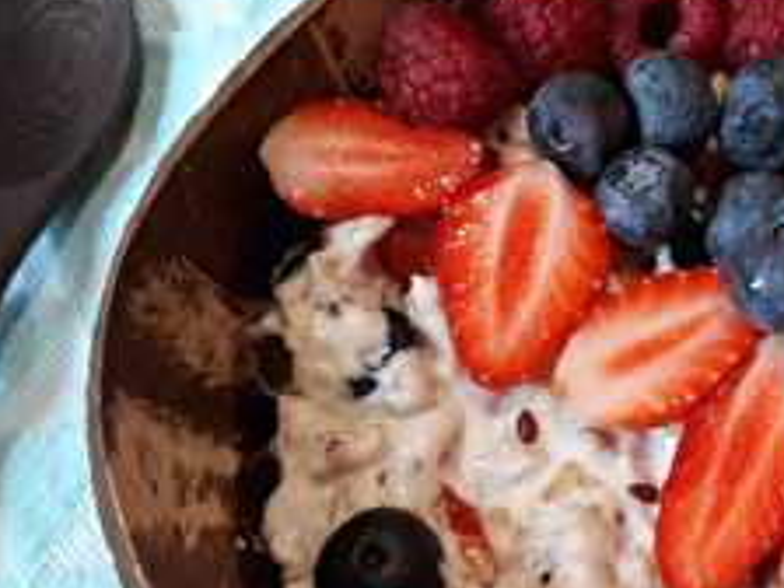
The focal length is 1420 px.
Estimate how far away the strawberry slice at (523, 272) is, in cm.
17.2
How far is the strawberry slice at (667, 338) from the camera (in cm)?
16.8
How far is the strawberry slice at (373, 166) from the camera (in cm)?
17.9
